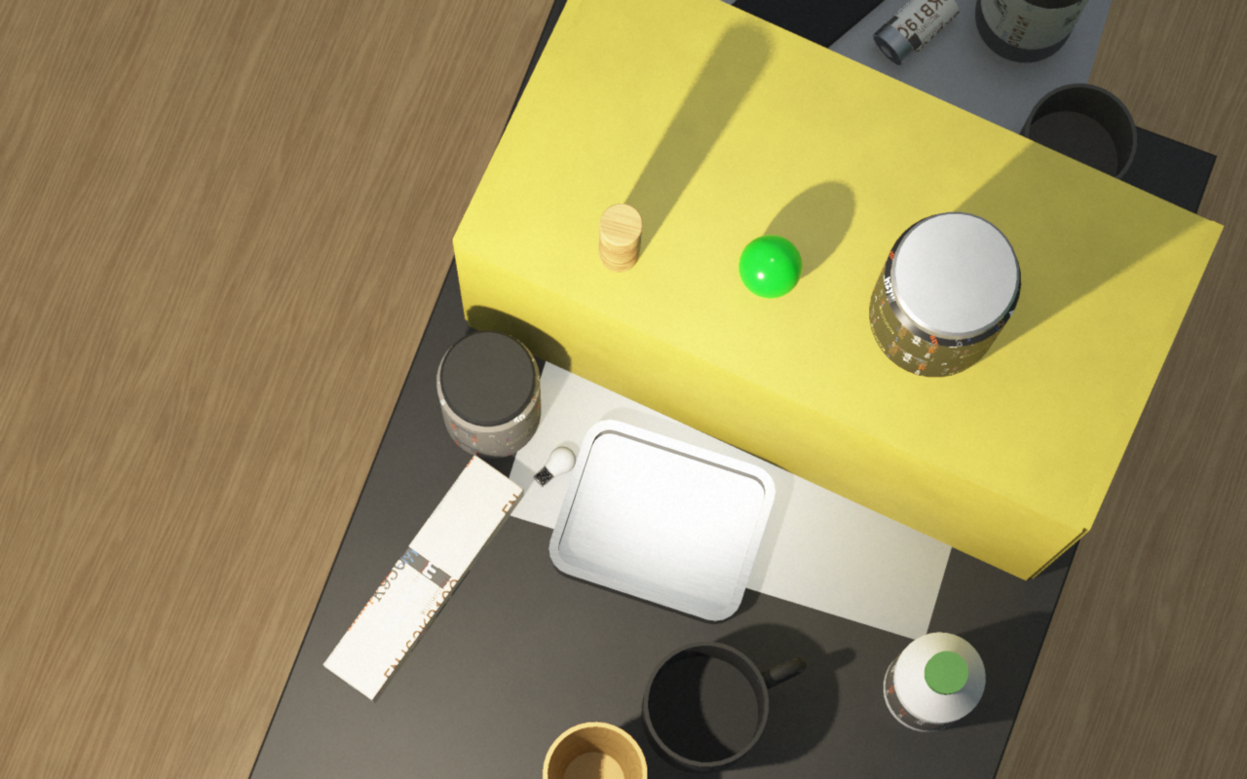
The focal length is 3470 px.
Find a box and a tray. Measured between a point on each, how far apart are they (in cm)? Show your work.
Box: at (424, 578), depth ≈ 253.7 cm
Tray: at (661, 522), depth ≈ 258.3 cm
Offset across the image ≈ 17.9 cm
Depth offset = 258.3 − 253.7 = 4.6 cm
Distance = √(offset across the image² + depth offset²) = √(17.9² + 4.6²) = 18.5 cm
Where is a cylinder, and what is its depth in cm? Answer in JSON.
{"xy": [620, 238], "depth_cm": 223.9}
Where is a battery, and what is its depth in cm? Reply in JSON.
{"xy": [913, 28], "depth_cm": 261.9}
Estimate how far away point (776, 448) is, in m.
2.518
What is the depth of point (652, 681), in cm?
247.7
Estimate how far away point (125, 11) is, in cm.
346.4
